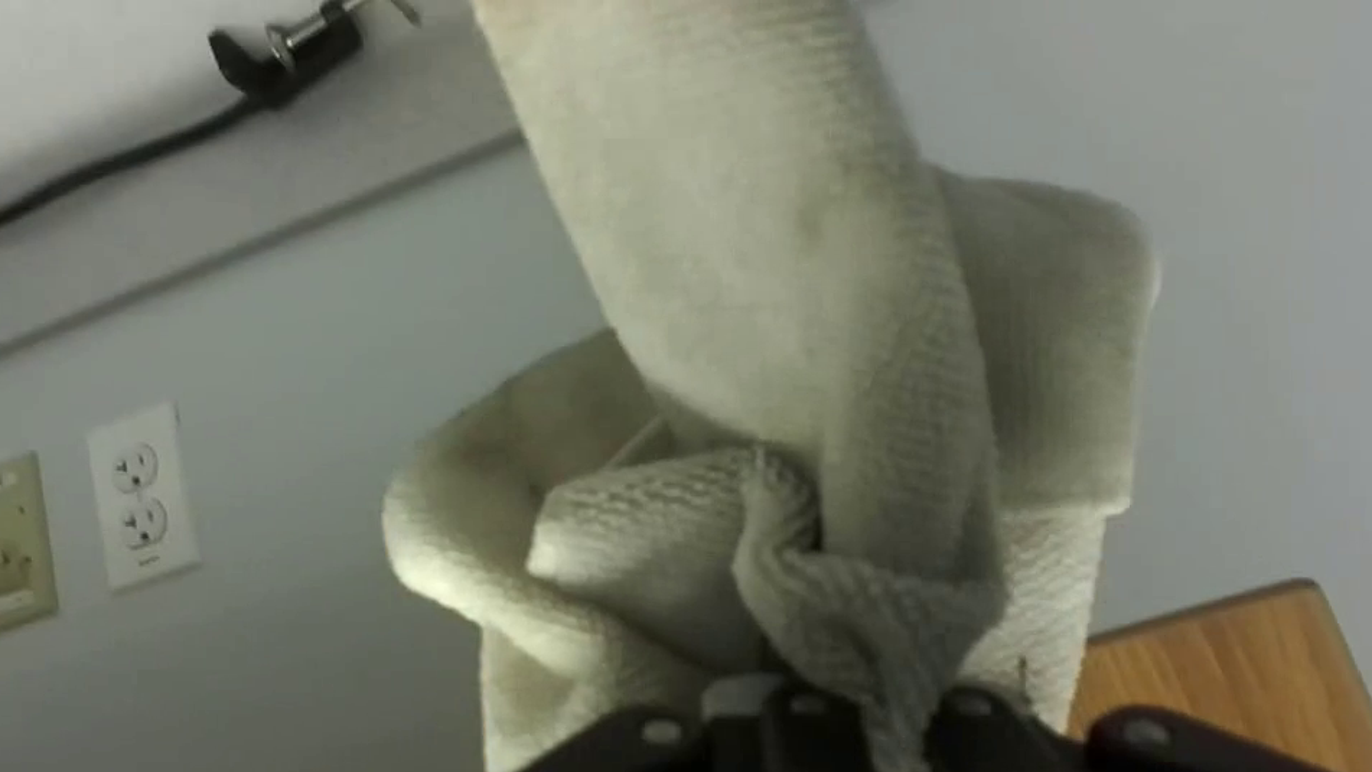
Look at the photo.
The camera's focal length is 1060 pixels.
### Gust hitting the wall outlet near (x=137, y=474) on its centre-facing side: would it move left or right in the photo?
left

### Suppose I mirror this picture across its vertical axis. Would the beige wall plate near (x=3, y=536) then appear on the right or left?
right

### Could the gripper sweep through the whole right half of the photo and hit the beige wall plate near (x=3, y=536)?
no

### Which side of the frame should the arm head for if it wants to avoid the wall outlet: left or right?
right

